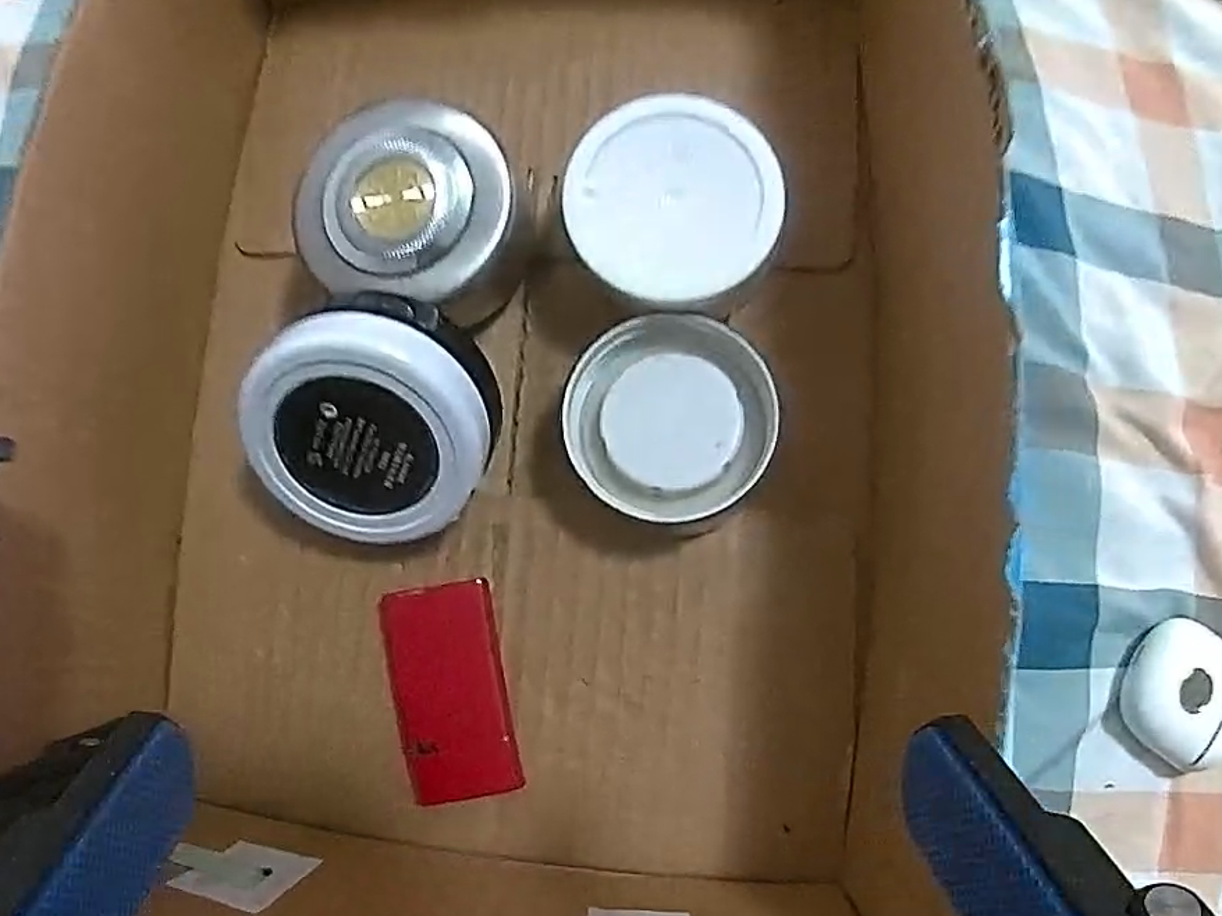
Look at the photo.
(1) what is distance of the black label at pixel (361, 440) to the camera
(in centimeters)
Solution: Somewhere near 25.2 cm.
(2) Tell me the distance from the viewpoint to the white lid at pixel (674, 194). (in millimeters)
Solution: Looks like 257 mm.
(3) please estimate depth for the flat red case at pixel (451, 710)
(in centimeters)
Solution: It's about 28.0 cm away.
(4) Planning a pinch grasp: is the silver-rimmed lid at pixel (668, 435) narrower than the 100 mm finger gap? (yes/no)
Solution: yes
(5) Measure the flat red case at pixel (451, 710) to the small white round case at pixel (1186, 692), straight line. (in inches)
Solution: Roughly 10.4 in.
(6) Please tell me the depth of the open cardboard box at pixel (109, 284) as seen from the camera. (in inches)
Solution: The camera is 10.1 in from the open cardboard box at pixel (109, 284).
